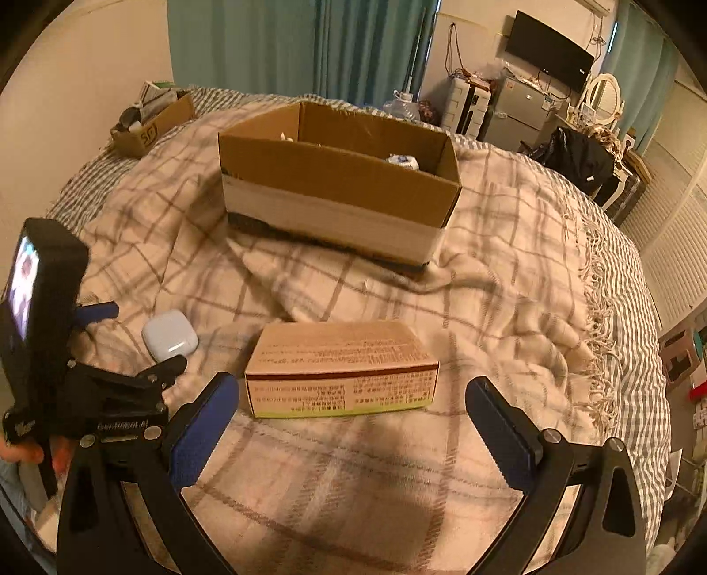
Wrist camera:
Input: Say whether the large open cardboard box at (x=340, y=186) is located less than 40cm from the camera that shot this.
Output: Yes
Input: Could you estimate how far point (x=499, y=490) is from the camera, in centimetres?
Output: Its depth is about 10.2cm.
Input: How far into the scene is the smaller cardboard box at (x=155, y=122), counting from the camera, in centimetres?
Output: It's roughly 42.3cm from the lens.
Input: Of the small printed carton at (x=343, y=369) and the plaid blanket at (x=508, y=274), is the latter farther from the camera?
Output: Yes
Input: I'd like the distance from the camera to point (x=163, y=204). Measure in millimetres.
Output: I'd say 276mm.
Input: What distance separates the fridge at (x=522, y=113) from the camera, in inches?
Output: I'd estimate 52.1in.
